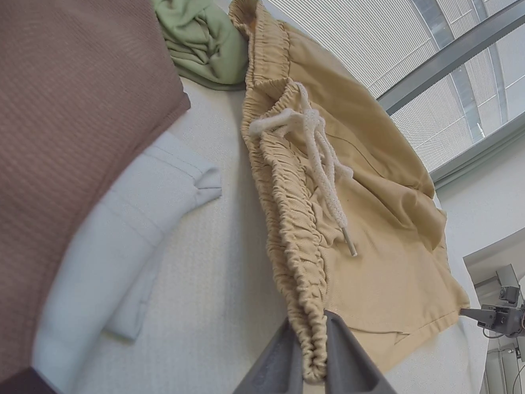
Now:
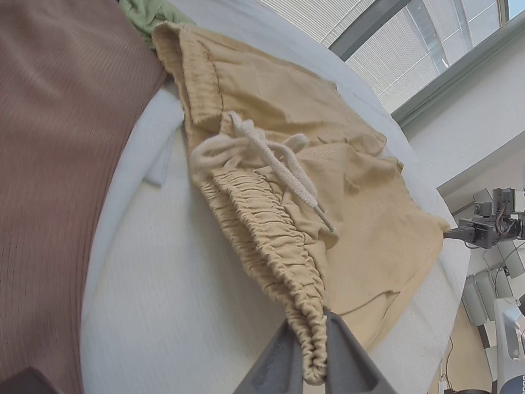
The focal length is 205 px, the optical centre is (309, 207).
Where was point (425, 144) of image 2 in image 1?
[455, 211]
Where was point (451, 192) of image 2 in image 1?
[475, 262]
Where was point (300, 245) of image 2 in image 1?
moved
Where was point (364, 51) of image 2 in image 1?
[406, 110]
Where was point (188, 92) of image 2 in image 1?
moved
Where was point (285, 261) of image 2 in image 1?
moved
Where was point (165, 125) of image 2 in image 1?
[146, 224]
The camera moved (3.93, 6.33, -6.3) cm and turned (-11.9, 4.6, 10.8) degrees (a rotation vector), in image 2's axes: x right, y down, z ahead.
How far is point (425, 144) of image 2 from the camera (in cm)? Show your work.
In image 1: (455, 211)
Lens distortion: too large to triangulate
Depth by eye ~ 189.1 cm
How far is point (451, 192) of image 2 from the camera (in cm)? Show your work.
In image 1: (475, 262)
Lens distortion: too large to triangulate
Depth by eye ~ 222.6 cm
